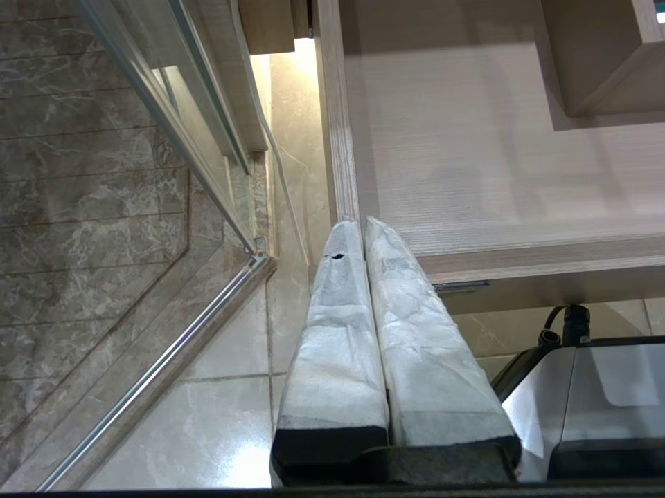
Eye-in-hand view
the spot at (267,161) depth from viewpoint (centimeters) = 70.6
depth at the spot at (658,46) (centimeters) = 38.8
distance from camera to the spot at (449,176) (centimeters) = 47.0
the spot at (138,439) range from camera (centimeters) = 60.7
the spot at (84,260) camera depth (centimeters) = 65.7
